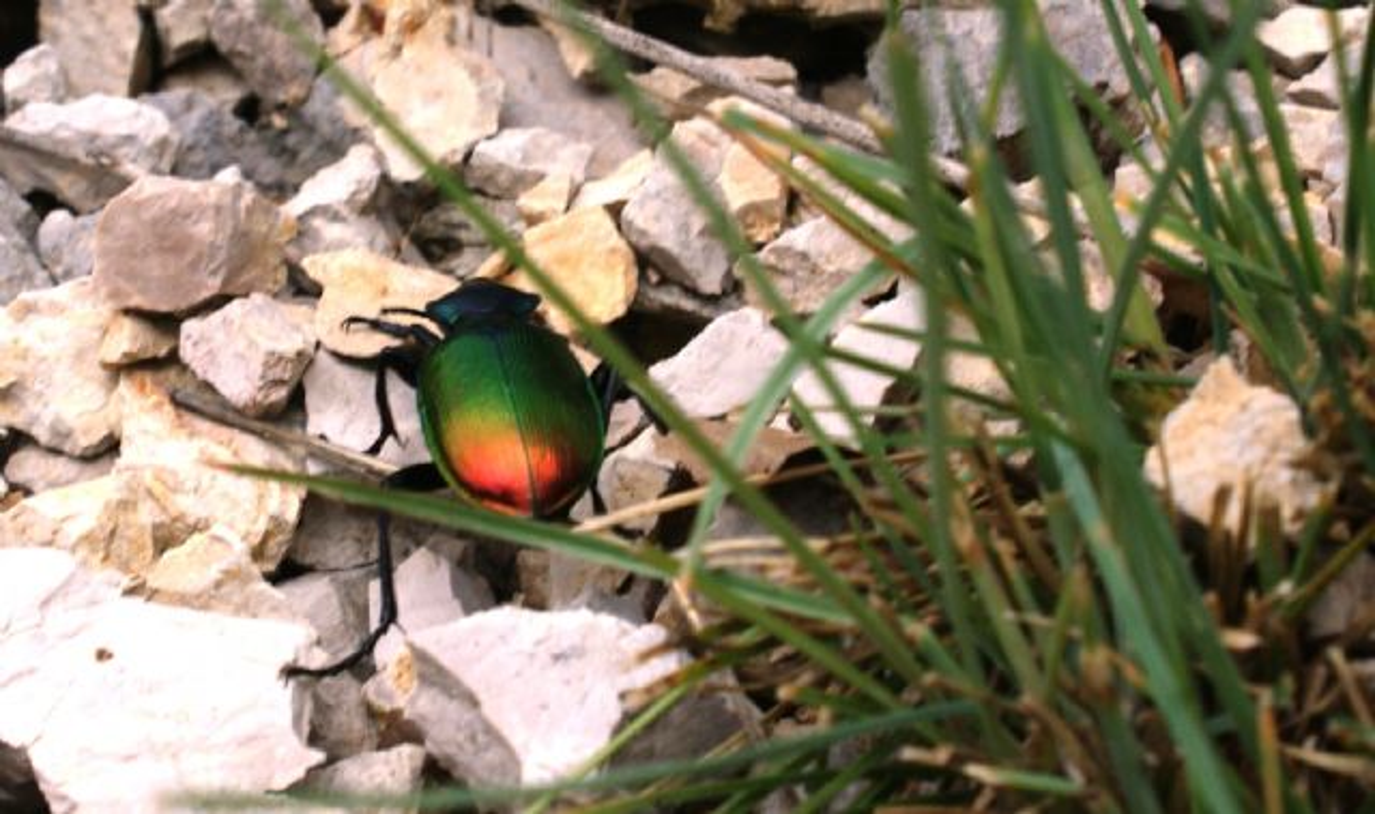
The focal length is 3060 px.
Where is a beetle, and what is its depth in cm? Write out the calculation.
Location: (486, 417)
Endpoints: (340, 671), (538, 297)
Size in the image = √((538 − 340)² + (671 − 297)²) = 423 px
Real size ≈ 4.4 cm
Depth = focal length × real size ÷ size in the image = 3060 × 4.4 ÷ 423 = 31.8 cm
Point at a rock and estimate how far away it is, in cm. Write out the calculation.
Location: (525, 690)
Endpoints: (404, 711), (682, 660)
Size in the image = √((682 − 404)² + (711 − 660)²) = 283 px
Real size ≈ 2.4 cm
Depth = focal length × real size ÷ size in the image = 3060 × 2.4 ÷ 283 = 26.0 cm
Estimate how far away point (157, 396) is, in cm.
33.7
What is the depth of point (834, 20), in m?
0.387
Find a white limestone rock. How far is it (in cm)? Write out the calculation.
Location: (187, 243)
Endpoints: (95, 254), (291, 233)
Size in the image = √((291 − 95)² + (254 − 233)²) = 197 px
Real size ≈ 2.2 cm
Depth = focal length × real size ÷ size in the image = 3060 × 2.2 ÷ 197 = 34.2 cm
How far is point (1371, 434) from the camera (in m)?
0.238
